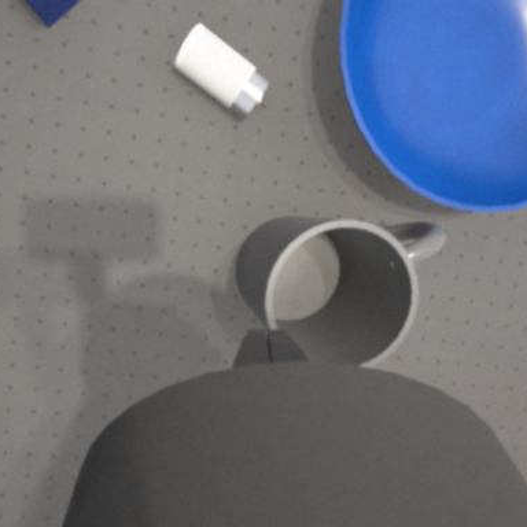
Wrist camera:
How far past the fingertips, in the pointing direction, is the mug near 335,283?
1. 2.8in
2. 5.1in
2
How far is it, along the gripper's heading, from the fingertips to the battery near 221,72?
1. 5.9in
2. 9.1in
1
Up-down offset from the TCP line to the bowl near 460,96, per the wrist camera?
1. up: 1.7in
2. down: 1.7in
1
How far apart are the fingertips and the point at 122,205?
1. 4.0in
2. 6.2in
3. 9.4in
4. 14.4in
2
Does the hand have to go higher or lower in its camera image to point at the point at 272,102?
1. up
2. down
1
